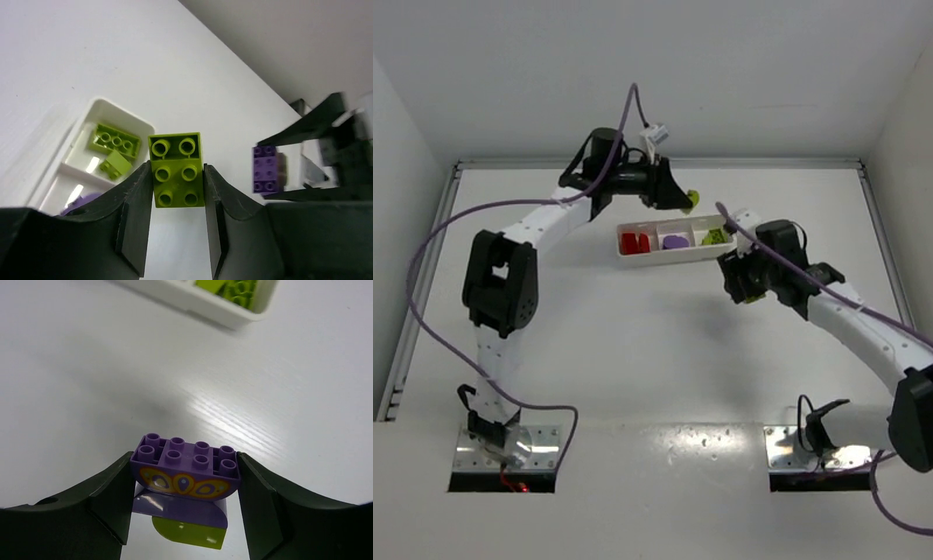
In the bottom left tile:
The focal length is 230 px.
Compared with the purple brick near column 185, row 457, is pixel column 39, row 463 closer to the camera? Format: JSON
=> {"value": false}
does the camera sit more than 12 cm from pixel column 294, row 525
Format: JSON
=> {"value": false}
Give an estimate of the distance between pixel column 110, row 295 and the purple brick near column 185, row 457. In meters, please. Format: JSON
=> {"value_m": 0.226}
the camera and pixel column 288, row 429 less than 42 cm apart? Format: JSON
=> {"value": true}
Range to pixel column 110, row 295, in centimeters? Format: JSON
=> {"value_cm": 25.9}
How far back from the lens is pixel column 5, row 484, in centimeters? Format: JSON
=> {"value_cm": 26.6}
